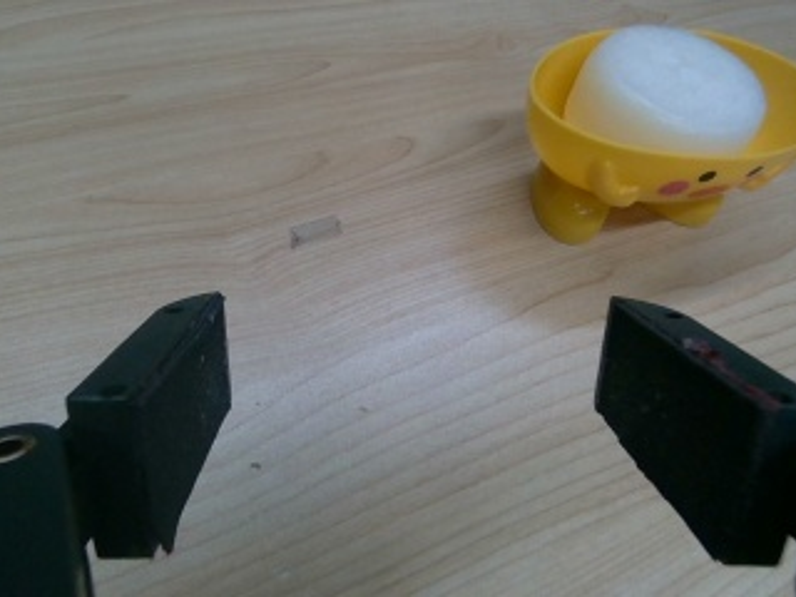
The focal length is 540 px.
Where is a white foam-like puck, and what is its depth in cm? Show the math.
Position in the image: (667, 85)
Endpoints: (580, 68), (764, 114)
Apparent span = sqrt((764 - 580)**2 + (114 - 68)**2) = 190 px
Actual span ~ 6.5 cm
Distance = focal length * actual span / apparent span = 540 * 6.5 / 190 = 18.5 cm
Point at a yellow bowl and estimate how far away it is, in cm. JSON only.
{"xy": [575, 157], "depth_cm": 19.0}
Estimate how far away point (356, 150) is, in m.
0.24
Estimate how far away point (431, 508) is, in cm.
16.4
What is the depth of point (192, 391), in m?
0.08
